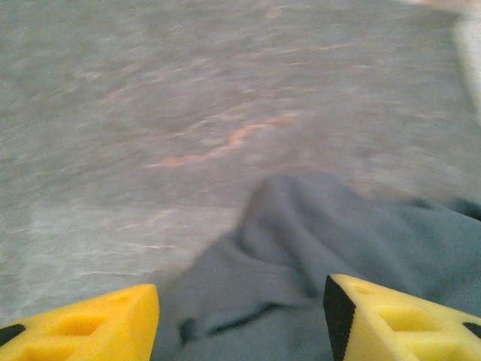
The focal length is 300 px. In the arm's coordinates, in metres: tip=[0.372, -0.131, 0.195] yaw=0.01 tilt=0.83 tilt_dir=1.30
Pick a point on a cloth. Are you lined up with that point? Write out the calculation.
Cloth: at (248, 301)
Spot straight below the gripper: (185, 287)
Gap right in the picture ≈ 0.052 m
Gap up in the picture ≈ -0.011 m
Picture right, in the arm's axes = (cos(yaw), sin(yaw)) = (cos(0.01), sin(0.01)) = (1.000, 0.010)
Picture up, in the arm's axes = (-sin(yaw), cos(yaw)) = (-0.010, 1.000)
Move = gap right × picture right + gap up × picture up = 0.052 × (1.000, 0.010) + (-0.011) × (-0.010, 1.000) = (0.052, -0.010) m
Goal = tip + move = (0.372, -0.131) + (0.052, -0.010) = (0.424, -0.141) m
Distance to move = √(0.052² + (-0.010)²) = 0.053 m
Lined up (within 0.02 m)? 0.053 ≥ 0.02, so no
